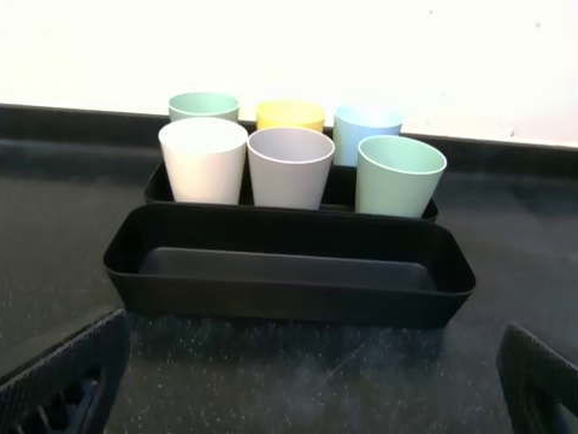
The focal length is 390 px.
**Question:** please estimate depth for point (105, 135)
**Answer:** Roughly 53.8 cm.

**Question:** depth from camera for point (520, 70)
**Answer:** 45.3 cm or so.

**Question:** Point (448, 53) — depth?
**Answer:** 45.1 cm.

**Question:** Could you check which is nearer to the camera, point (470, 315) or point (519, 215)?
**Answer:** Point (470, 315) sits closer.

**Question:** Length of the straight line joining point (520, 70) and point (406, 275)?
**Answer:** Around 29.8 cm.

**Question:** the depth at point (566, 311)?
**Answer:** Depth: 32.6 cm.

